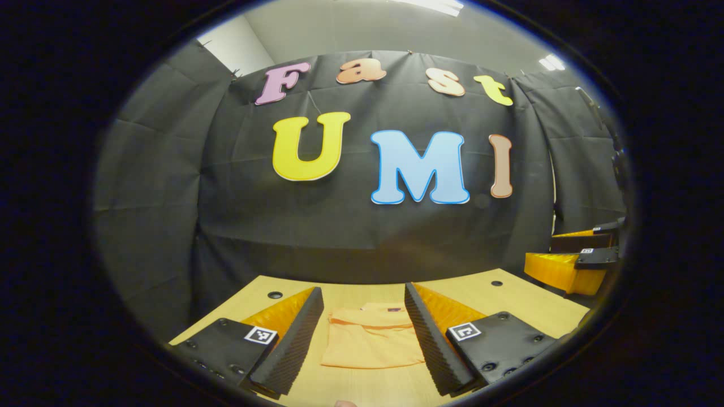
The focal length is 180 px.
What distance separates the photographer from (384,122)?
691 millimetres

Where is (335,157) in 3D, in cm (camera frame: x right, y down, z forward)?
(-10.7, -23.5, 70.0)

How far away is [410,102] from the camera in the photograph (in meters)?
0.679

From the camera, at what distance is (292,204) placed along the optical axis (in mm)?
688

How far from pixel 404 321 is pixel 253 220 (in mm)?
723

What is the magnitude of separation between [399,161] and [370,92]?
1.451 ft

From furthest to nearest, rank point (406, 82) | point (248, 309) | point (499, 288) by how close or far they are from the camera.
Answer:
point (406, 82) → point (499, 288) → point (248, 309)

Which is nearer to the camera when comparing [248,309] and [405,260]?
[248,309]

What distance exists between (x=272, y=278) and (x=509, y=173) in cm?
126.1

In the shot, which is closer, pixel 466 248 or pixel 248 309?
pixel 248 309

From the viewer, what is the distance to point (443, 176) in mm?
669

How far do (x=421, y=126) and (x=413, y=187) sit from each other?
0.317 m

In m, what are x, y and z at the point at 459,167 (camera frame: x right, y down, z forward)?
(0.412, -0.200, 0.669)

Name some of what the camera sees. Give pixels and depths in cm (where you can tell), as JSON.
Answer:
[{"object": "black booth wall", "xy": [362, 226], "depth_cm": 68.7}, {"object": "shirt", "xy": [370, 338], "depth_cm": 34.4}, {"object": "table", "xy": [509, 297]}]

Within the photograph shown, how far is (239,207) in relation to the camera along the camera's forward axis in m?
0.688

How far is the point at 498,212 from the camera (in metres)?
0.678

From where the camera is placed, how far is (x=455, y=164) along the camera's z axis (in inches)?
26.32

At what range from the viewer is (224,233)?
0.686 m
